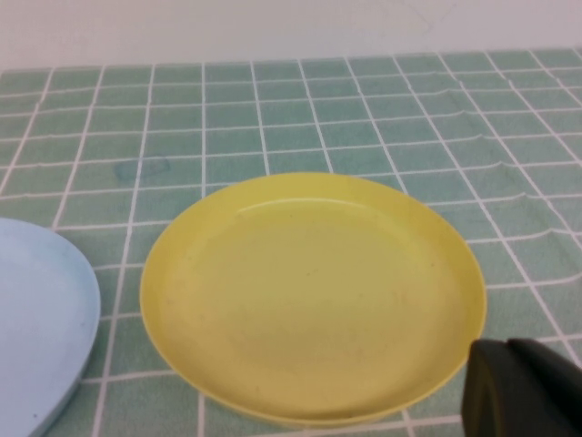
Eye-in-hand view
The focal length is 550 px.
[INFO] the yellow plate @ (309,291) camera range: 13 inches
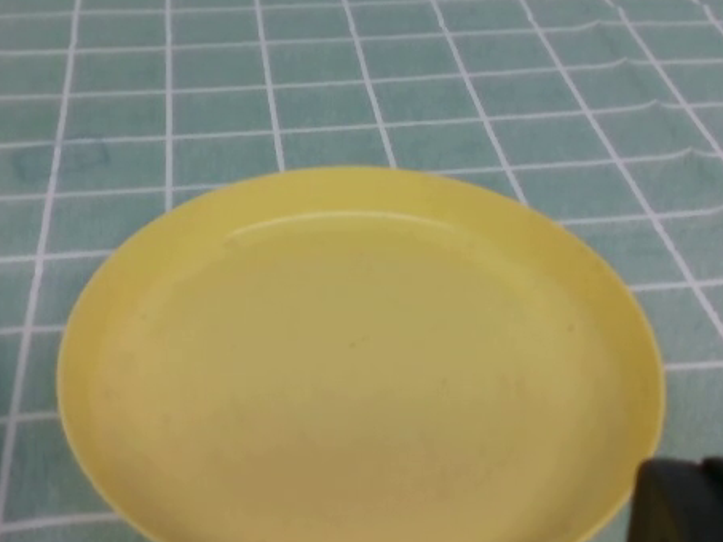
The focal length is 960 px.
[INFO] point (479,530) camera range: 11 inches
